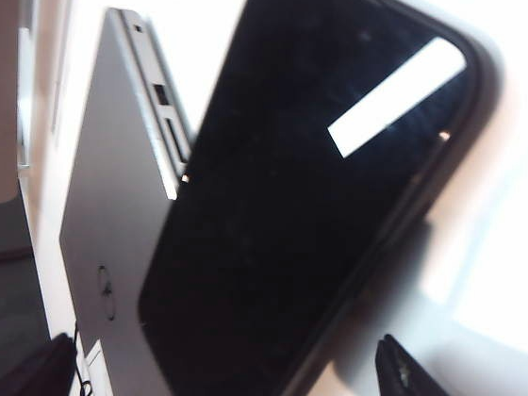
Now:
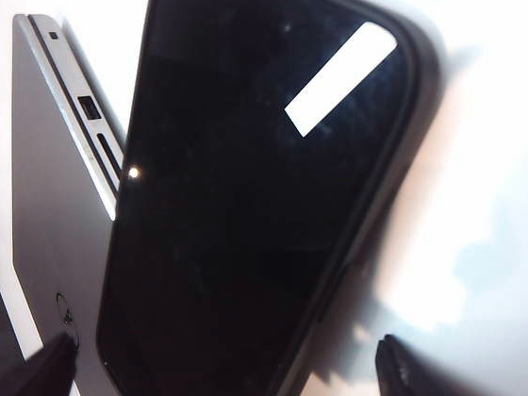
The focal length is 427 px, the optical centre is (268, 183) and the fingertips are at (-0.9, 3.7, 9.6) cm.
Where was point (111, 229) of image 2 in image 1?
[169, 206]
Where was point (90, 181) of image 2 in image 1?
[155, 162]
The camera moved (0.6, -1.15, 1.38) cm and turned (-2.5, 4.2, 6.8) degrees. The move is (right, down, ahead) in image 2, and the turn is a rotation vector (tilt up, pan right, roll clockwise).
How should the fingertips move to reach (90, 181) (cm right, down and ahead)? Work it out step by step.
Match in image 1: (155, 162)
Lens distortion: small
With the camera's turn undone = (155, 162) rotated by (2.5, -4.2, -6.8) degrees = (118, 158)
Parallax in x = 118 - 90 = 28 px
Pixels from centre = 118 - 268 = -150 px
Depth = (focal length * move right - pixels from centre * move ahead) / parallax = (427 * 0.6 - (-150) * 1.38) / 28 = (256.2 - (-207)) / 28 = 463.2 / 28 = 16.5 cm
Right of the camera = (x - centre x) * depth / focal length = (90 - 268) * 16.5 / 427 = -6.9 cm
Down from the camera = (y - centre y) * depth / focal length = (181 - 183) * 16.5 / 427 = -0.1 cm
From the fingertips = (right, down, depth) - fingertips = (-6.9, -0.1, 16.5) - (-0.9, 3.7, 9.6) = (-6.0, -3.8, 6.9) cm
Between the fingers? no
